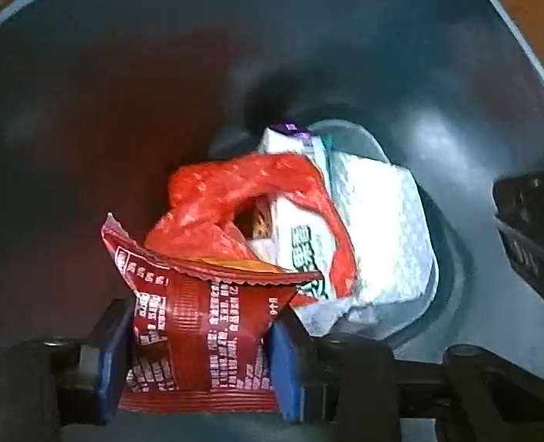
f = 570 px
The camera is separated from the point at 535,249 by 14 cm.
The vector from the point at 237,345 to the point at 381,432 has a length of 6 cm.
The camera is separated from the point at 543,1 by 63 cm.
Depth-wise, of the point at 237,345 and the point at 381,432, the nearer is the point at 381,432.
